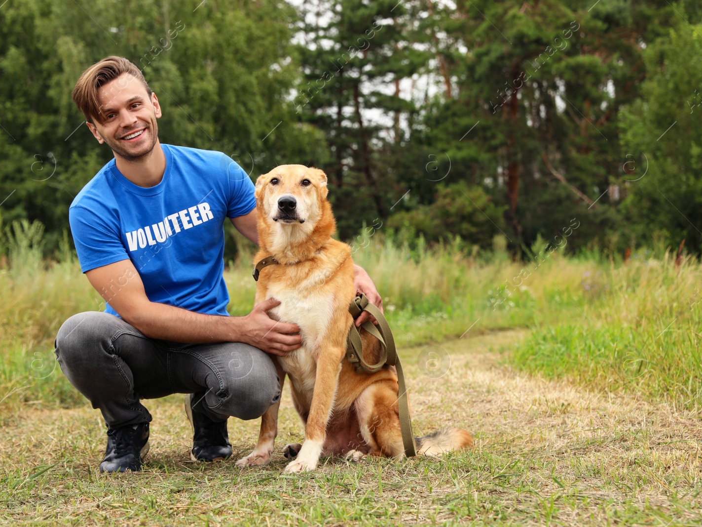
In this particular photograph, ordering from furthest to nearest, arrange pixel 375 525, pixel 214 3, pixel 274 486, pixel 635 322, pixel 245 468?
pixel 214 3
pixel 635 322
pixel 245 468
pixel 274 486
pixel 375 525

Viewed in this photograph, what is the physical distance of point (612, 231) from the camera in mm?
20151

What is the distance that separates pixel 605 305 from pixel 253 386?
4.23 metres

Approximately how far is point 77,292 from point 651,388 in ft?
18.6

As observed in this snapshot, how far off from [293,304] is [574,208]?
19734mm

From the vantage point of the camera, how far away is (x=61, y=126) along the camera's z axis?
19019 mm

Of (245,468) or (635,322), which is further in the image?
(635,322)

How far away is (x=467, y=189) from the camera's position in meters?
20.7

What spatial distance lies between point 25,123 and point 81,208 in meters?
20.7

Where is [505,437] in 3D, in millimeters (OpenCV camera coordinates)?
(839, 947, 3316)

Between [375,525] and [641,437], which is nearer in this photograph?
[375,525]

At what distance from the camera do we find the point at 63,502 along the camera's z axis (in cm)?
224

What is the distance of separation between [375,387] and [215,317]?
835 millimetres

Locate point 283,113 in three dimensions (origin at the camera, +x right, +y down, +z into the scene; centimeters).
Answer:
(-234, -521, 2106)

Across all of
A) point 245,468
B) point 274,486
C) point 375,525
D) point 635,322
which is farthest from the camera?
point 635,322

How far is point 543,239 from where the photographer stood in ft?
65.5

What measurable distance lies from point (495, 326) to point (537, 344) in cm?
263

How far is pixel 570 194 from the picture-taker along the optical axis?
20999mm

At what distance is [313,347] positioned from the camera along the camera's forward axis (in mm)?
2748

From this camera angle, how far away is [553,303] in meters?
8.36

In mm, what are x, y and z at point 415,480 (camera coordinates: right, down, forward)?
(246, 833, 2335)

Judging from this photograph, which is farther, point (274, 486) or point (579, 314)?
point (579, 314)

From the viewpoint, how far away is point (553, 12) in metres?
20.0
